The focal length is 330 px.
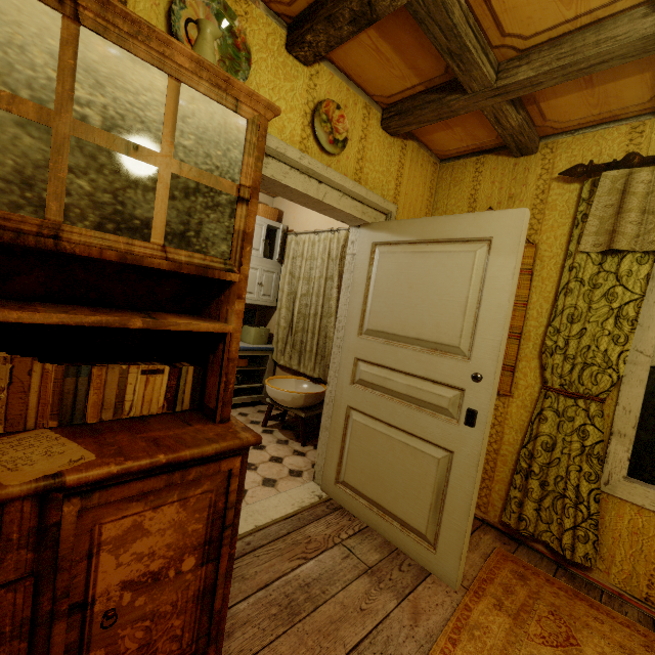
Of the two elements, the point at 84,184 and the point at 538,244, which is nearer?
the point at 84,184

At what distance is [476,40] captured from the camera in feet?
5.23

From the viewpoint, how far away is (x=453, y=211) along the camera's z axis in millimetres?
2840

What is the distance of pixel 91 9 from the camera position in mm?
859

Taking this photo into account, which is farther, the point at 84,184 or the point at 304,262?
the point at 304,262

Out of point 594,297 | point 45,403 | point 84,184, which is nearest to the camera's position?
point 84,184

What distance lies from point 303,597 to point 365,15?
9.20ft

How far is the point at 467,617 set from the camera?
65.9 inches

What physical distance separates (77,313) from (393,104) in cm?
233

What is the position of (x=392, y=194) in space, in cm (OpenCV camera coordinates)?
(51, -104, 256)

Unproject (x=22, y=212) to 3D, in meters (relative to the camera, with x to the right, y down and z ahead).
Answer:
(-0.78, -0.29, 0.83)

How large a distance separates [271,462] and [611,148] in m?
3.45

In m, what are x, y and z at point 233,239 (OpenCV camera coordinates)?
(-0.35, -0.33, 1.23)

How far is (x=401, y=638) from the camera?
1.53 meters

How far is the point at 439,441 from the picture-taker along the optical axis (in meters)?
1.92

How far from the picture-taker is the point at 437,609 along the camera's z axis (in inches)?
67.4

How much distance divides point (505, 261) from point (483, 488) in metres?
1.82

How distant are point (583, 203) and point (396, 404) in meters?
1.78

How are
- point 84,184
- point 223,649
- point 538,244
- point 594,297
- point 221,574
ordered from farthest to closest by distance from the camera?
point 538,244
point 594,297
point 223,649
point 221,574
point 84,184

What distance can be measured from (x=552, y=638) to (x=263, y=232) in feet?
14.0

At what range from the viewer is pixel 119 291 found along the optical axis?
1325 millimetres

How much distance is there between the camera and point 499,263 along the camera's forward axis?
1.74 meters

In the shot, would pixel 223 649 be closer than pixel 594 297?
Yes
